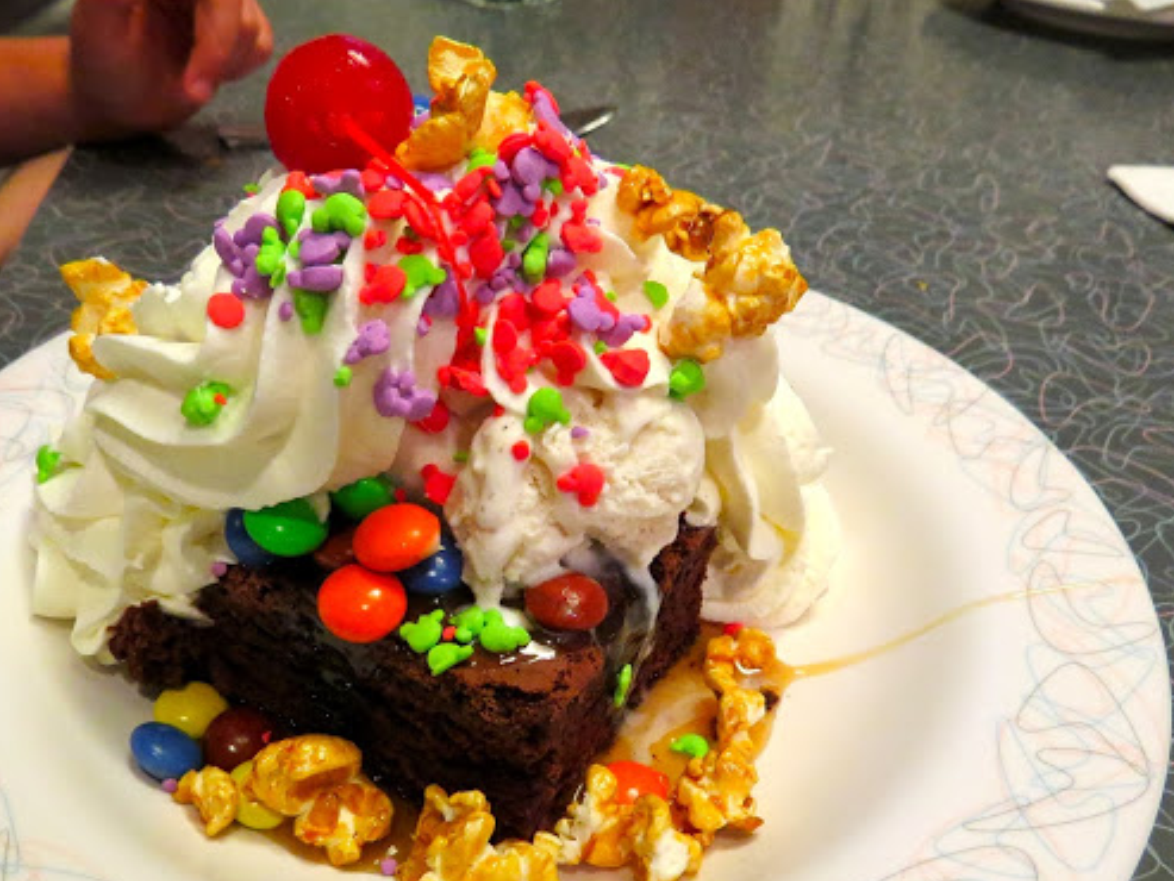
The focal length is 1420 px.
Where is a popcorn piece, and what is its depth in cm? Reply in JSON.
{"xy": [727, 272], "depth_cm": 21.4}
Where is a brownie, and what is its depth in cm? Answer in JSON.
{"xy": [415, 705], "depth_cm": 22.7}
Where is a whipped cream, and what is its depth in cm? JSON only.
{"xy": [484, 448], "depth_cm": 21.7}
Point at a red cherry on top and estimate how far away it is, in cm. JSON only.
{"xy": [332, 98], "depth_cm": 21.5}
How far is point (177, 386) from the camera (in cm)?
22.3
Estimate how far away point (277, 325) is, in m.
0.21
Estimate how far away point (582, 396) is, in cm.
22.0
